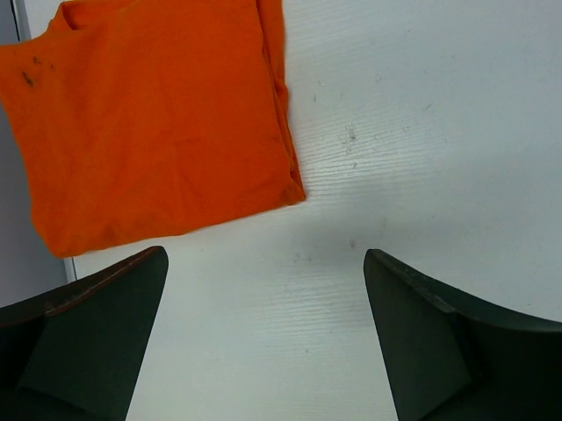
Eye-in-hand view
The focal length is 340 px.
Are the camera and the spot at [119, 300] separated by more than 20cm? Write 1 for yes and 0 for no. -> 0
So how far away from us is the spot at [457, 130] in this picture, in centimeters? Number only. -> 25
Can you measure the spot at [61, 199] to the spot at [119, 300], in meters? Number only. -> 0.26
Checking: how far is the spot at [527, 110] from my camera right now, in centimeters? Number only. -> 24
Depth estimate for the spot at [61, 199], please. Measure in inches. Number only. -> 13
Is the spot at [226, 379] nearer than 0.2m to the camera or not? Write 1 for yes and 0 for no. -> 0
